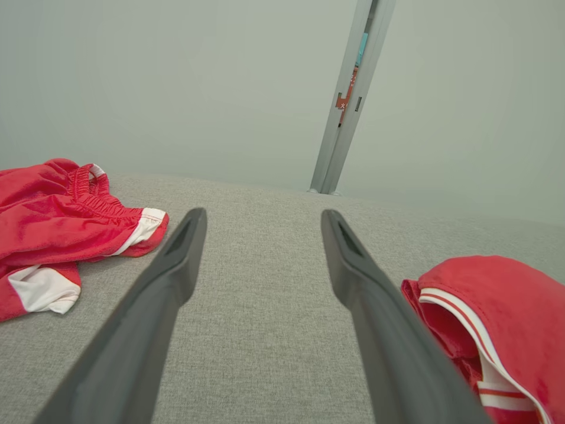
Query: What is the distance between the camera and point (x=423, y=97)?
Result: 28.4 inches
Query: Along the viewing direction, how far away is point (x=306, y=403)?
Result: 7.8 inches
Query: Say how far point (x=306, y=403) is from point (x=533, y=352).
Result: 6.5 inches
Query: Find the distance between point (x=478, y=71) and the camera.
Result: 27.7 inches
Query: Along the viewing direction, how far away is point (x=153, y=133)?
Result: 27.2 inches
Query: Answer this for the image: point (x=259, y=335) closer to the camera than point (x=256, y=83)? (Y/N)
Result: Y
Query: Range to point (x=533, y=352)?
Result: 8.5 inches
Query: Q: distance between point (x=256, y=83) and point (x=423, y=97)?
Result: 16.0 inches
